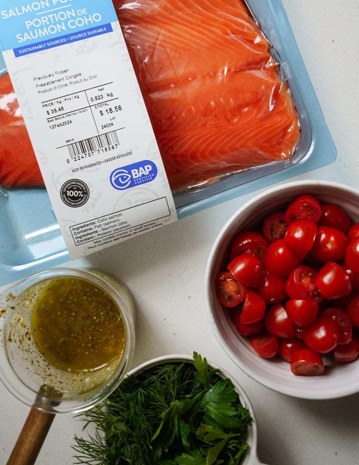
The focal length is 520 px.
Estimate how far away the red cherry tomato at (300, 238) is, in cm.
28.1
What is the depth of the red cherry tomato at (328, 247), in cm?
28.9
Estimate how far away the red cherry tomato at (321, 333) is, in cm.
28.2
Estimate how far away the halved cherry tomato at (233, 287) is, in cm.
29.6
